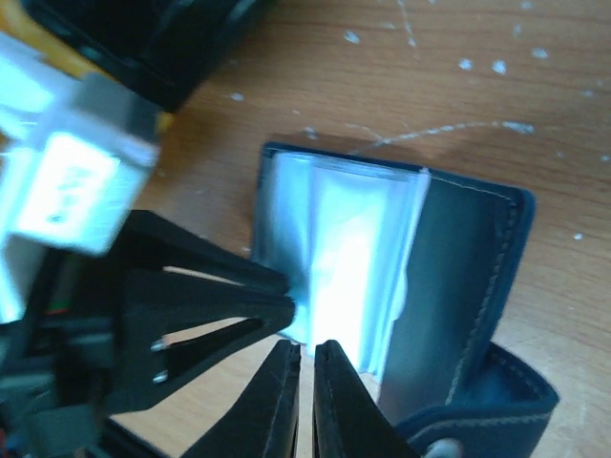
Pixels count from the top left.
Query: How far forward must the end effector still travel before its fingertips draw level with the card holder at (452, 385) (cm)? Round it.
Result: Around 3 centimeters to go.
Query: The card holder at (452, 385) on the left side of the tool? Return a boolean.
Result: false
